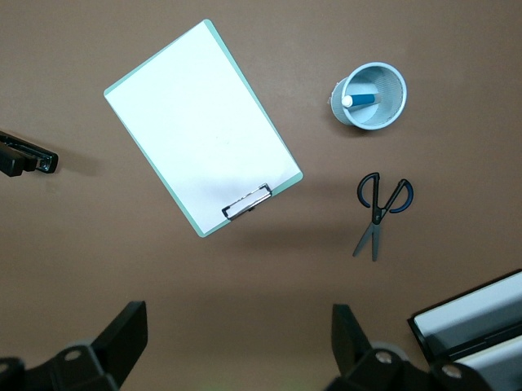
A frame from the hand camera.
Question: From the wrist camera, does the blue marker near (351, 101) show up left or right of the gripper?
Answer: The blue marker near (351, 101)? right.

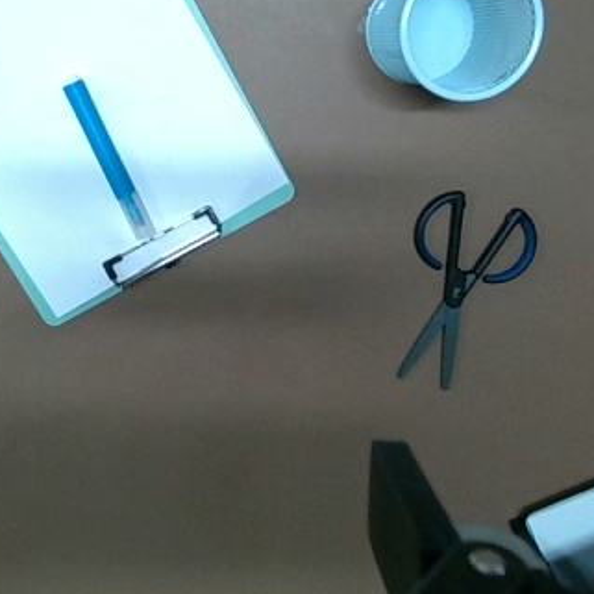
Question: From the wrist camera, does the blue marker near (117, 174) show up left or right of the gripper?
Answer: The blue marker near (117, 174)? left.

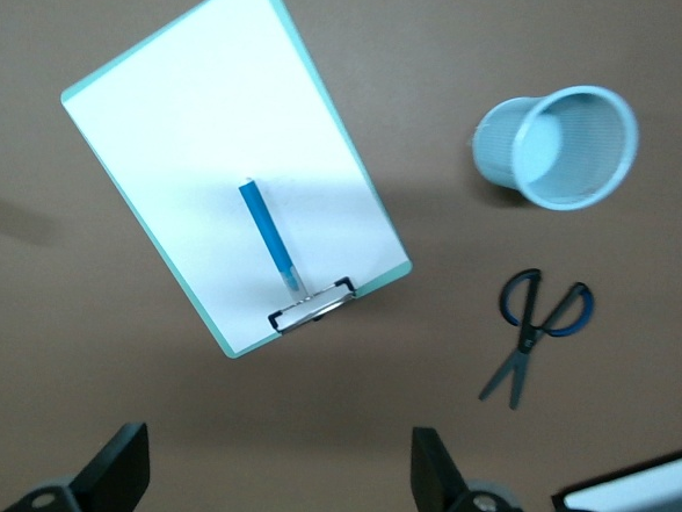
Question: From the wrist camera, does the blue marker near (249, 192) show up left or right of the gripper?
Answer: The blue marker near (249, 192)? left.

